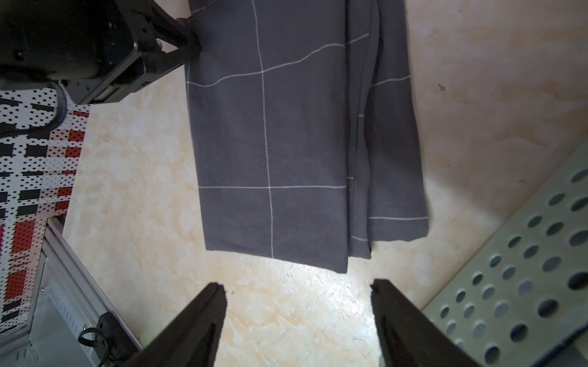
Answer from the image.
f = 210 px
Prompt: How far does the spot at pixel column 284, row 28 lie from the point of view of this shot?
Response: It's roughly 0.167 meters from the lens.

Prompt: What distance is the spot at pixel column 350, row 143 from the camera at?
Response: That's 0.158 meters.

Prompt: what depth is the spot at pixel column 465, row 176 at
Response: I'd say 0.142 meters.

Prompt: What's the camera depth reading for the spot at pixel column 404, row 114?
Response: The camera is 0.150 meters from the spot at pixel column 404, row 114.

